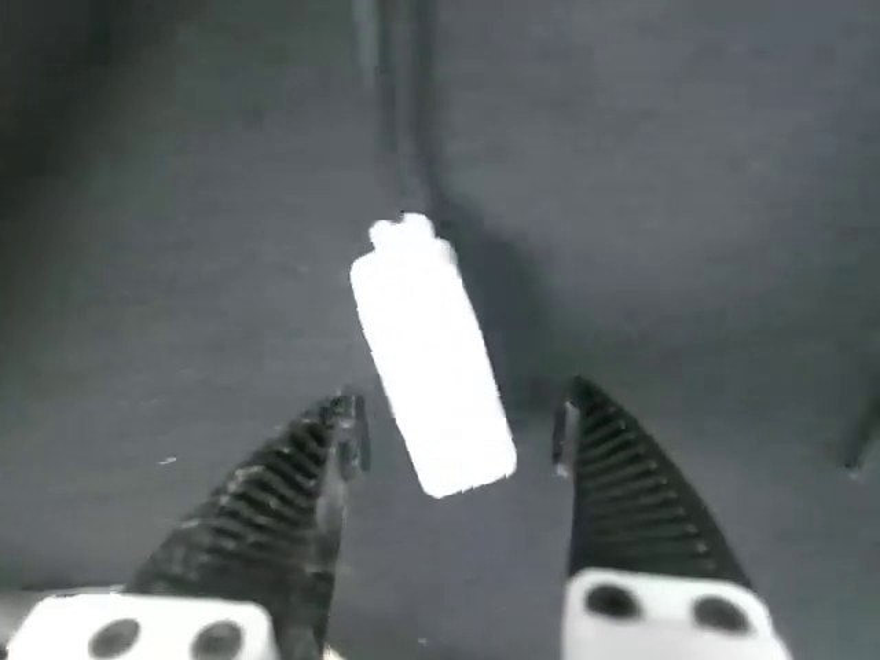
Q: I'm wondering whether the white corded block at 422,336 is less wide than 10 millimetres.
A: no
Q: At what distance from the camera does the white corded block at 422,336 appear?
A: 12.3 centimetres
